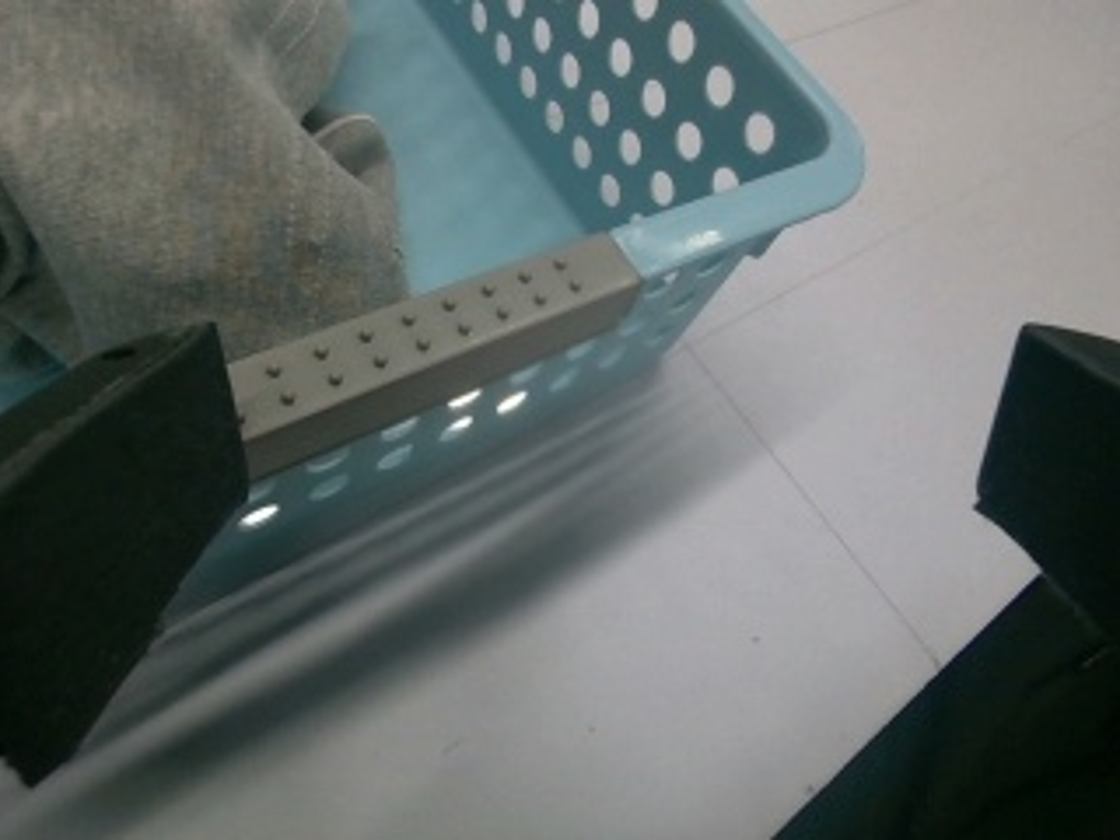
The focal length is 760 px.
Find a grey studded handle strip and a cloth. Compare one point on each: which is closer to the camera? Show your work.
Grey studded handle strip: at (428, 344), depth ≈ 10.1 cm
Cloth: at (78, 159), depth ≈ 12.2 cm
Depths: 10.1 < 12.2
Closer: grey studded handle strip
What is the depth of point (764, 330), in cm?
22.2
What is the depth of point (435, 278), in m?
0.208
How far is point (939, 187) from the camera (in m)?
0.275
